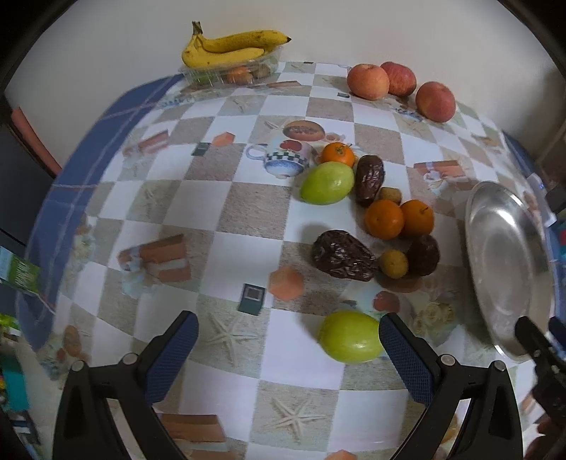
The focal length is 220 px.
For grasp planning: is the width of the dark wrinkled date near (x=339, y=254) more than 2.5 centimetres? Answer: Yes.
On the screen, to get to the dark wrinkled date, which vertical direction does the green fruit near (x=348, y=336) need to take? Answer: Up.
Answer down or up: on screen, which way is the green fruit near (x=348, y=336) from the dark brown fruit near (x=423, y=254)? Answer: Down.
